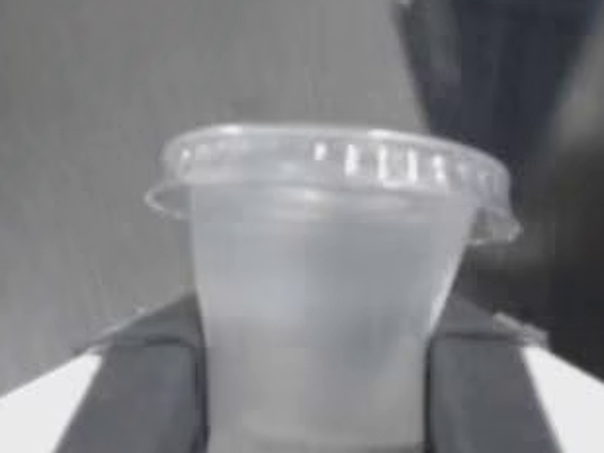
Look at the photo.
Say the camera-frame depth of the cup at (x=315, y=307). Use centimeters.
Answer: 10.1 cm
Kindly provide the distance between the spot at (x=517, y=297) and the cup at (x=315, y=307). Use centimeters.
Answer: 15.7 cm
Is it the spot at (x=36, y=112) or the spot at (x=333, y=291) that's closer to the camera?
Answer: the spot at (x=333, y=291)
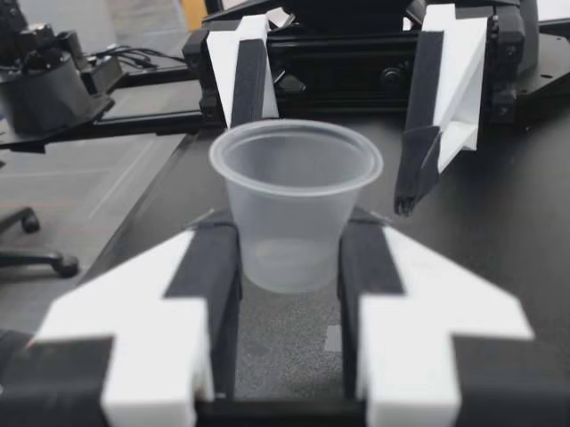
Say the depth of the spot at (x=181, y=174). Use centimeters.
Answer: 56.5 cm
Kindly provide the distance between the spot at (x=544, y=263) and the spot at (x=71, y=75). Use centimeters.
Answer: 52.3 cm
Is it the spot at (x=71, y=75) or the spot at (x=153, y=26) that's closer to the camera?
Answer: the spot at (x=71, y=75)
